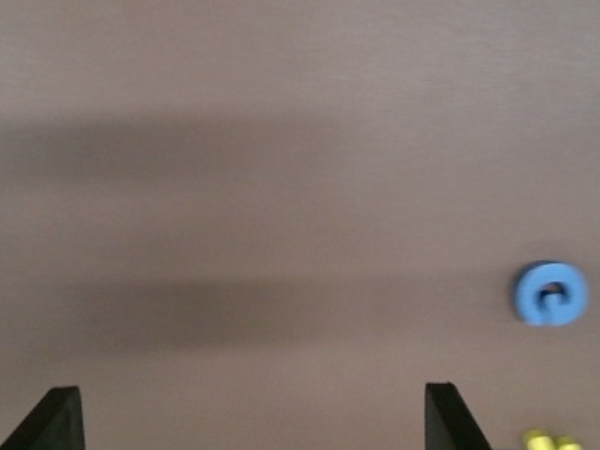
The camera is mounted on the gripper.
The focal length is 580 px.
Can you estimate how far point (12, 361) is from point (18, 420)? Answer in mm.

Around 32 mm, point to point.

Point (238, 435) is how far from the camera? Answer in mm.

Around 300 mm.

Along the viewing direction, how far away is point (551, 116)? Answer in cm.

26.6 cm from the camera.

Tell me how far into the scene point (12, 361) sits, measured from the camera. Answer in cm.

Somewhere near 29.2 cm.

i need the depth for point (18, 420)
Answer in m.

About 0.299 m.

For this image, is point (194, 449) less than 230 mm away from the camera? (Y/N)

N

